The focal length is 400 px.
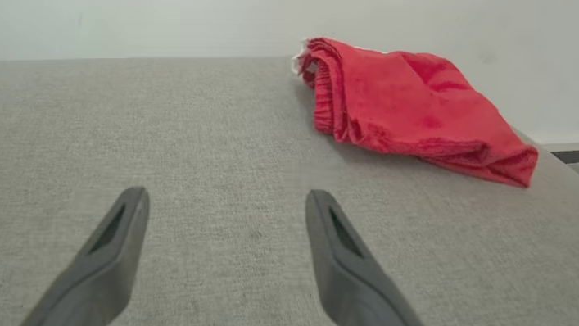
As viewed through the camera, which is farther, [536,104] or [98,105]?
[536,104]

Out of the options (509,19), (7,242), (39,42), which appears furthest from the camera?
(509,19)

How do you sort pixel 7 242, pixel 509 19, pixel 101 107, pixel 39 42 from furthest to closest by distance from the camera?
pixel 509 19 > pixel 39 42 > pixel 101 107 > pixel 7 242

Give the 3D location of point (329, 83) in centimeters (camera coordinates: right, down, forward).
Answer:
(2.8, -5.7, 29.2)

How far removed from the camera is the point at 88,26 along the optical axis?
54.3 centimetres

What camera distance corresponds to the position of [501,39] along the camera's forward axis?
0.755 meters

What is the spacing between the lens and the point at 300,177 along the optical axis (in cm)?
26.0

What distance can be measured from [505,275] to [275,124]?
169 millimetres

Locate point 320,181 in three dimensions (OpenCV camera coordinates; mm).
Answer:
(19, 12, 259)

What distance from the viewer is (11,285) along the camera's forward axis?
0.566ft

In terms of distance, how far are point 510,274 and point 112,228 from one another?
0.218 metres

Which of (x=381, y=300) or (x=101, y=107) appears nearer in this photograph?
(x=381, y=300)

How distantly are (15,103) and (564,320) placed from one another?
0.369m

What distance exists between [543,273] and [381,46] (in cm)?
52.5

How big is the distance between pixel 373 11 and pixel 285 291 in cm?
56.7

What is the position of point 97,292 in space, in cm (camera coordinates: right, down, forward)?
(-3.7, 2.6, 7.5)

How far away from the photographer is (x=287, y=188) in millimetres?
249

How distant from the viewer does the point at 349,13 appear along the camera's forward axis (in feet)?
2.117

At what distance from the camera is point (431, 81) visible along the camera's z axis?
359mm

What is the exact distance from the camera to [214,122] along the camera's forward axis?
0.964 feet

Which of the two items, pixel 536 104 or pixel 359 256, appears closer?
pixel 359 256

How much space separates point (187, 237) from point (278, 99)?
16.3 centimetres

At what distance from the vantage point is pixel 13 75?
0.316 metres
